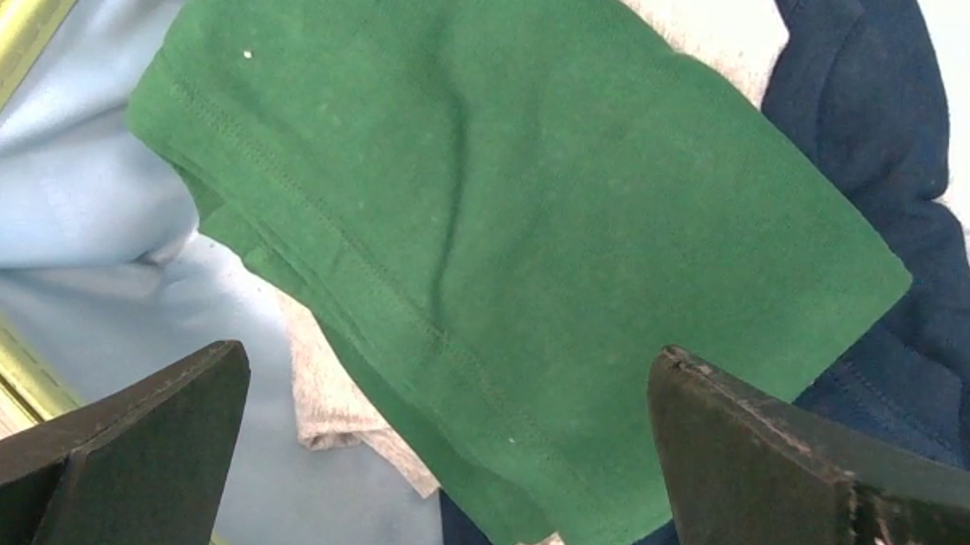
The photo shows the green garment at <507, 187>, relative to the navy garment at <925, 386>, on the left.
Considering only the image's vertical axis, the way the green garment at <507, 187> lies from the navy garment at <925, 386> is up.
